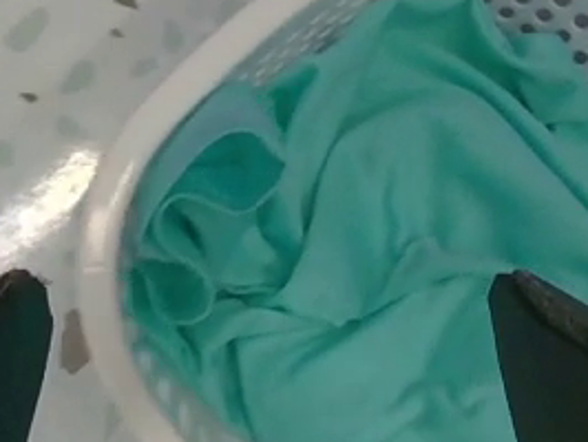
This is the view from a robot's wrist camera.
- the point at (396, 71) vs the point at (250, 43) depth delta (meters): 0.08
- estimated 3D distance, the point at (23, 436) to the point at (387, 222) (meters): 0.21
- est. distance the point at (250, 43) to the point at (491, 162) (meters): 0.11
